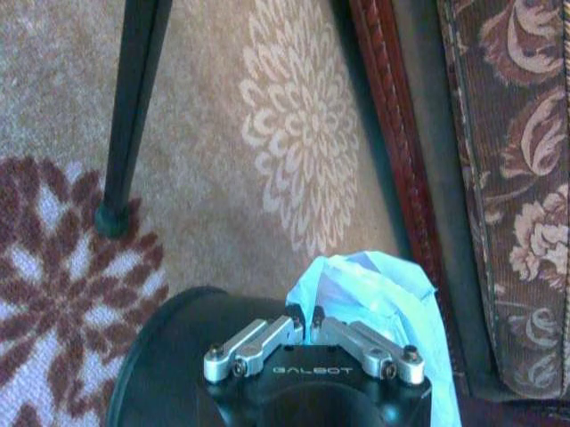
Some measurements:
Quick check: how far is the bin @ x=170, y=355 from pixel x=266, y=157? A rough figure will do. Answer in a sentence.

The 3D distance between the bin @ x=170, y=355 and pixel x=266, y=157 comes to 297 mm.

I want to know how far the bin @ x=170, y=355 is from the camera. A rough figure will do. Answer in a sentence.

The depth at the bin @ x=170, y=355 is 293 mm.

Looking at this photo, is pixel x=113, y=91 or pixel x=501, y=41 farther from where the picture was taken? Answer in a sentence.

When pixel x=113, y=91 and pixel x=501, y=41 are compared by camera distance, the farther is pixel x=501, y=41.

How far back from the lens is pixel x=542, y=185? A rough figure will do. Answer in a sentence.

The distance between the camera and pixel x=542, y=185 comes out to 595 mm.

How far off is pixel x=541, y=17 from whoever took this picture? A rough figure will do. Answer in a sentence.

From the lens, pixel x=541, y=17 is about 472 mm away.

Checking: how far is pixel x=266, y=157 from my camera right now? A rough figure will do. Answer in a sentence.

Relative to the camera, pixel x=266, y=157 sits at a depth of 512 mm.

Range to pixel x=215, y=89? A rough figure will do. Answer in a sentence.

In camera coordinates, pixel x=215, y=89 has a depth of 430 mm.

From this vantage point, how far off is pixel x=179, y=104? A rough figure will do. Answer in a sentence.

Pixel x=179, y=104 is at a depth of 383 mm.

